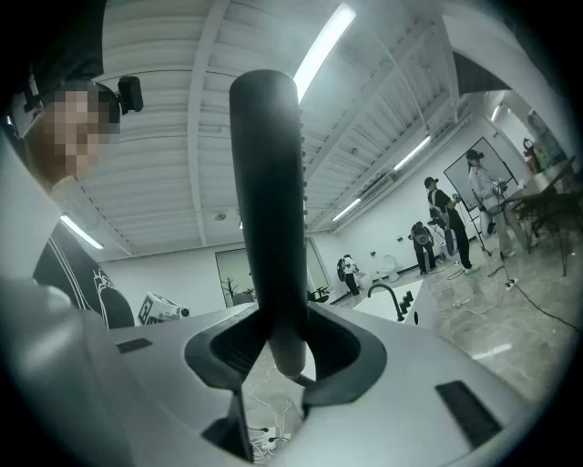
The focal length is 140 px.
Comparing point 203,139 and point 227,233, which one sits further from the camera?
point 227,233

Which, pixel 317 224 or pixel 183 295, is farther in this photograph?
pixel 317 224

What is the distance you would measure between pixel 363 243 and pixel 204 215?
4832 mm

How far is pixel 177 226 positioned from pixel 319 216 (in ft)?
12.508

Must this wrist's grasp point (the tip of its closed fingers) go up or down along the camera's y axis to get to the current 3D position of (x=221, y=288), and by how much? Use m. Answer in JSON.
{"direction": "down", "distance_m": 1.216}

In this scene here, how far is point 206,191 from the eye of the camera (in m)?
1.931

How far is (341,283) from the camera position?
4.454 meters

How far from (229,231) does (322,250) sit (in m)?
3.157

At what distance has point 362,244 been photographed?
4646 millimetres

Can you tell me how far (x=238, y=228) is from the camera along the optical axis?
315.5cm

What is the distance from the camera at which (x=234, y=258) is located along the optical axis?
3.425 m

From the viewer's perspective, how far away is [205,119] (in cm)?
104.7

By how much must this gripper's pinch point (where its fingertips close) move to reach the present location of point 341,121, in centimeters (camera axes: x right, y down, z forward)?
(72.0, -164.8, 145.1)

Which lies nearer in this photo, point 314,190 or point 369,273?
point 314,190

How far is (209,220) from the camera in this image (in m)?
2.486

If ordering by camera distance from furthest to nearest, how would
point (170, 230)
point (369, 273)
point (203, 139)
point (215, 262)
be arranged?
point (369, 273), point (215, 262), point (170, 230), point (203, 139)

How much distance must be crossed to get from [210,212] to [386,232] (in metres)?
4.747

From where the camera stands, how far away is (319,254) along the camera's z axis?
15.358 ft

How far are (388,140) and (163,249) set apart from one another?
541.6 centimetres

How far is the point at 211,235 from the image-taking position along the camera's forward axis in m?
2.995

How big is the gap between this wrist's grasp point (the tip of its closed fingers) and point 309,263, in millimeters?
4466

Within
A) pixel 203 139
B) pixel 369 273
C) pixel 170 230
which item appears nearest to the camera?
pixel 203 139

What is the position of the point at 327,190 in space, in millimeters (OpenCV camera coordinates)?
(893, -1083, 3184)

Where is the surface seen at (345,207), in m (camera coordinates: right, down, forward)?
(1.627, -0.812, 3.867)

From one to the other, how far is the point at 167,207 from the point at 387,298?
3.310 m

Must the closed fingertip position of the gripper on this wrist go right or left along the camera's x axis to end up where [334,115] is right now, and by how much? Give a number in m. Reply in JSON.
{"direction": "right", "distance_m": 0.608}

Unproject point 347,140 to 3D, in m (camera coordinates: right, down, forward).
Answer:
(0.961, -1.587, 1.966)
